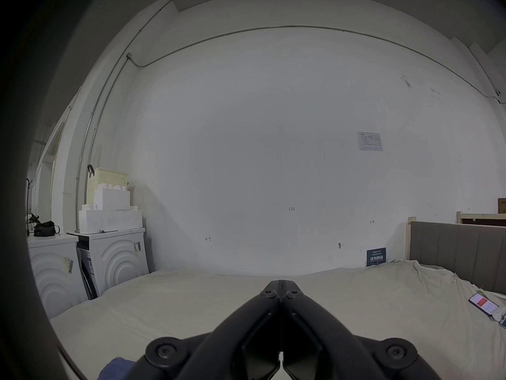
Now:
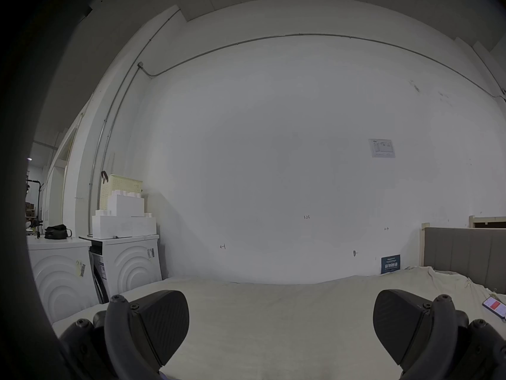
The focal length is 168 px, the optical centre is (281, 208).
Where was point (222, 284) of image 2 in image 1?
[208, 277]
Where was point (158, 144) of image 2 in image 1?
[145, 136]
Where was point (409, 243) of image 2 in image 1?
[394, 236]
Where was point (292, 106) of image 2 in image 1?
[279, 98]
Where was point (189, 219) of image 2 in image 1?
[174, 212]
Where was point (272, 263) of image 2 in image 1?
[257, 255]
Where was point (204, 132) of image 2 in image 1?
[190, 123]
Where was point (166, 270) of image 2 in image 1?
[153, 263]
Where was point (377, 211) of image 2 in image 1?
[362, 205]
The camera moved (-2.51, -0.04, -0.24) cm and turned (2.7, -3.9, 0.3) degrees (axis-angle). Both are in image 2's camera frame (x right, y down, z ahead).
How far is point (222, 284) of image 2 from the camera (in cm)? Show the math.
Match in image 1: (208, 277)
Lens distortion: too large to triangulate
Depth by eye ≈ 104.6 cm
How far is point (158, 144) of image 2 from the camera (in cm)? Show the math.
Match in image 1: (145, 136)
Lens distortion: too large to triangulate
Depth by eye ≈ 138.7 cm
